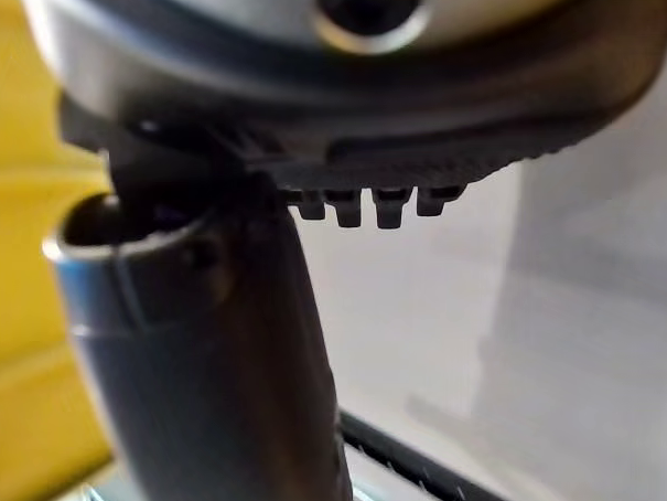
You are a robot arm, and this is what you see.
**Question:** Depth of the point at (214, 464) from the viewer, in cm? Just the number.
**Answer:** 6.4

**Question:** Is the point at (269, 146) out past 10 cm from the camera?
**Answer:** No.

**Question:** Please give distance of the point at (631, 17) from the point at (296, 486). (Unit: cm) Just the number.
**Answer:** 10.0

**Question:** What's the distance from my viewpoint to the point at (547, 140), in cm? Just the number.
**Answer:** 6.0

